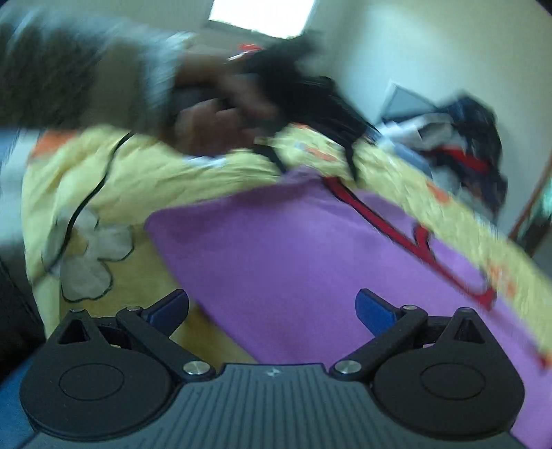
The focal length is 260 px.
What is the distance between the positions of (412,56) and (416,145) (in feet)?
4.054

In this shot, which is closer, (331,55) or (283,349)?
(283,349)

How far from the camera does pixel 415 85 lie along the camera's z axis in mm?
1994

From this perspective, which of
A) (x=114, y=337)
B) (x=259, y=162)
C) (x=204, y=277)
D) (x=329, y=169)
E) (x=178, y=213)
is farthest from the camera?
(x=329, y=169)

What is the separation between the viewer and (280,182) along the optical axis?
11.60 inches

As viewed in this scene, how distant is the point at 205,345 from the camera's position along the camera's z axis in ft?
0.436

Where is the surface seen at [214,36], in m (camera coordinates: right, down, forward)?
(-0.511, -1.668, 1.708)

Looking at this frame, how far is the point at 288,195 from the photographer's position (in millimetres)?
280

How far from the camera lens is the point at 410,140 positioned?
162.8 cm

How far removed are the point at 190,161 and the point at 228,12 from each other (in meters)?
2.260

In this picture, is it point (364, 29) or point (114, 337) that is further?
point (364, 29)

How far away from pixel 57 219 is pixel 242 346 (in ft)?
0.599

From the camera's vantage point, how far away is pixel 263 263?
0.196 metres

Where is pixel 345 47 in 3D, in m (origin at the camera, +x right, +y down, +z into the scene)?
(0.836, -2.165, 2.407)

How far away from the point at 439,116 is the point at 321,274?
2001mm

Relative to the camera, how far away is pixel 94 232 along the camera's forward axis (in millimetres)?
166

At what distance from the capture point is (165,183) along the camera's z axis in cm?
24.6

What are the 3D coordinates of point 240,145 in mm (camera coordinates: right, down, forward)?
(-29, -73, 210)

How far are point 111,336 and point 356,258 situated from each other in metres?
0.207

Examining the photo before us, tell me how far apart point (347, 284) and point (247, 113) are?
16.2 centimetres

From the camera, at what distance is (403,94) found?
2.108m

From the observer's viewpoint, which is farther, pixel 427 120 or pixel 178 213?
pixel 427 120

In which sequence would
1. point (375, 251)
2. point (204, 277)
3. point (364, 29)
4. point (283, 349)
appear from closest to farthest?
point (283, 349)
point (204, 277)
point (375, 251)
point (364, 29)
